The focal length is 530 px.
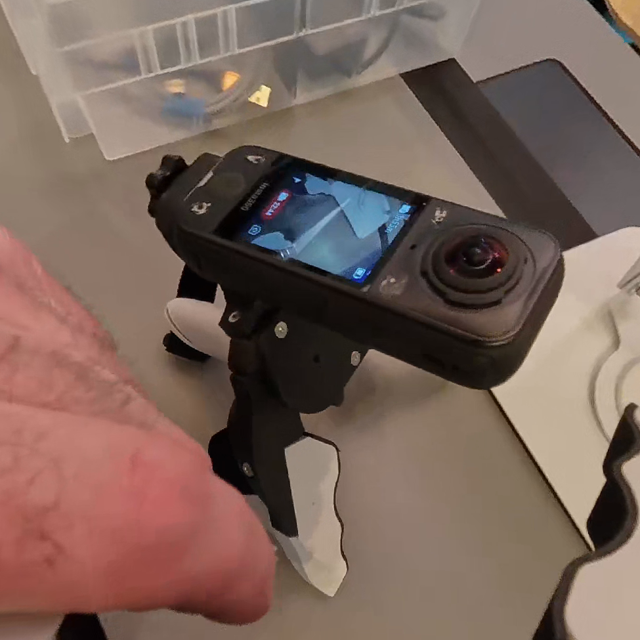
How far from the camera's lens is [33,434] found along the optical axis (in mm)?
63

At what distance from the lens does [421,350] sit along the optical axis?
0.14 m

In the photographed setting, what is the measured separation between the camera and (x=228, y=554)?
72 mm

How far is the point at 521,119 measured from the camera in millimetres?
412

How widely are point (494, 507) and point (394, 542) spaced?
0.06m

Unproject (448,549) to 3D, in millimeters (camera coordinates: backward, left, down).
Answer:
(-249, -64, 119)

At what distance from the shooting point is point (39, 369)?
78mm

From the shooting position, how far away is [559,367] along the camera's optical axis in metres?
0.30

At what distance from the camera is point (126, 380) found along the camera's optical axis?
0.10 m

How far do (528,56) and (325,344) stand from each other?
0.35m

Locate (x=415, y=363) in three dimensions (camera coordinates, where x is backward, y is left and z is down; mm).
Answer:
(-145, -26, 14)

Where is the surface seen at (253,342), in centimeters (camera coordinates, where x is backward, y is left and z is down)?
(-17.9, 2.3, 1.1)

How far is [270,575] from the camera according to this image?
0.271ft

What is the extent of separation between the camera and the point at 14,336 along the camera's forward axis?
3.26 inches
